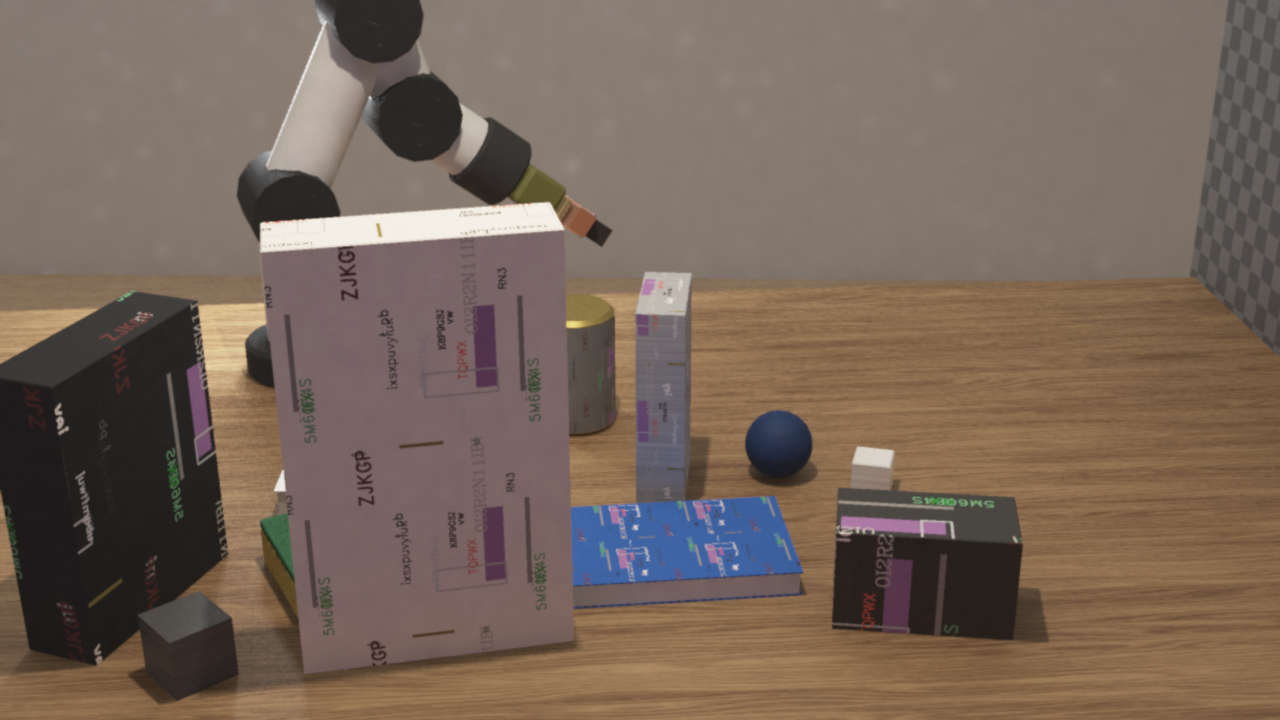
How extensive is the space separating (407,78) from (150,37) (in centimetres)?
297.6

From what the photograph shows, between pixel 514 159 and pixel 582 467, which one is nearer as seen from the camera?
pixel 582 467

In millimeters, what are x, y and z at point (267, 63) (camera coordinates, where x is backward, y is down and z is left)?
(-4235, -770, 967)

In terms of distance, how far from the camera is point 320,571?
1.085 metres

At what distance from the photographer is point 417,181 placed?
4351mm

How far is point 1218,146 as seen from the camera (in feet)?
5.680

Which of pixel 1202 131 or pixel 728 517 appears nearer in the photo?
pixel 728 517

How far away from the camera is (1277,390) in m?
1.531

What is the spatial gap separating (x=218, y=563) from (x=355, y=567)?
0.686 ft

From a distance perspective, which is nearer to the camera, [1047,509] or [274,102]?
[1047,509]

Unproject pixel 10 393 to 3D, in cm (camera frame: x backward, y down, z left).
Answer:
(-105.4, 2.2, 40.7)

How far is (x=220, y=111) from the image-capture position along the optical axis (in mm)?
4290

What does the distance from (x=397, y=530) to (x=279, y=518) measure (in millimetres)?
193

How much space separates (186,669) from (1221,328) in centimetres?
109.7

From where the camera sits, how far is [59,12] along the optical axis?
4.197m

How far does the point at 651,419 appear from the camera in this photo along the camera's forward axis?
1.289 meters

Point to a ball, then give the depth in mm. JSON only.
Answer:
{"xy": [778, 444], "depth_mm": 1341}

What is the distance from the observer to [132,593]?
1.151 metres
